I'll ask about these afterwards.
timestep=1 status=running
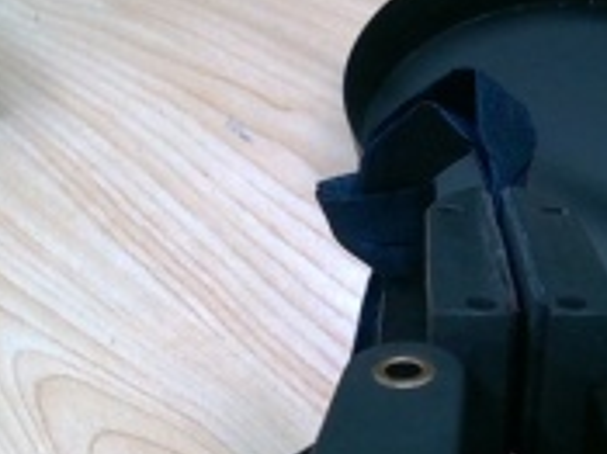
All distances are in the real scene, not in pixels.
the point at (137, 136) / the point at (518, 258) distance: 24.4 centimetres
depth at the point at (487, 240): 9.4 centimetres
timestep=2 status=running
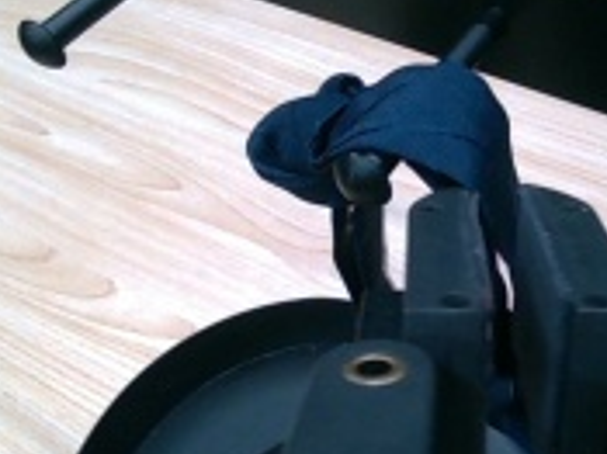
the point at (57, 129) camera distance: 44.0 centimetres
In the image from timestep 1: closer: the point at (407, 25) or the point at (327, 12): the point at (407, 25)
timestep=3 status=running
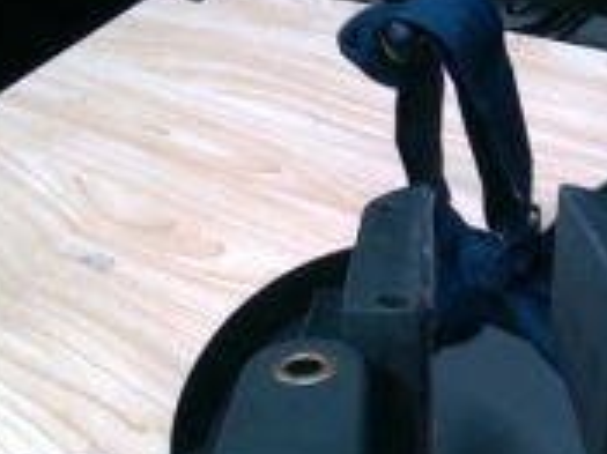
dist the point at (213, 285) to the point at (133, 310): 4.1 centimetres
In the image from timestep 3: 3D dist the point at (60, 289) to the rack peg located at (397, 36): 31.6 centimetres
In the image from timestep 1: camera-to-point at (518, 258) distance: 9.0 centimetres
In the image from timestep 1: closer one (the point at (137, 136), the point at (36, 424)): the point at (36, 424)
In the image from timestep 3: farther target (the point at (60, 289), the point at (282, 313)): the point at (60, 289)
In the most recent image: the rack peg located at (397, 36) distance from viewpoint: 15.3 centimetres
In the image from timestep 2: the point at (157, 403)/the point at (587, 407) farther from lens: the point at (157, 403)
